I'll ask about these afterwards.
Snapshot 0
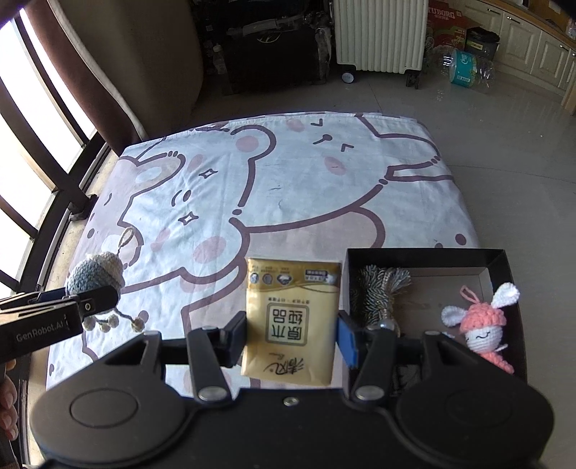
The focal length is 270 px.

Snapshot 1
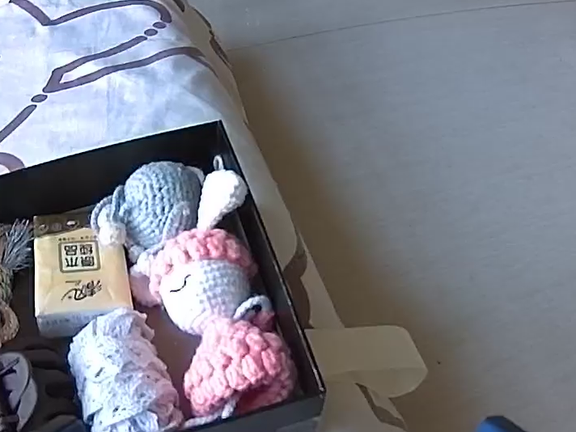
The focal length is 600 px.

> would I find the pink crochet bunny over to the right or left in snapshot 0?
right
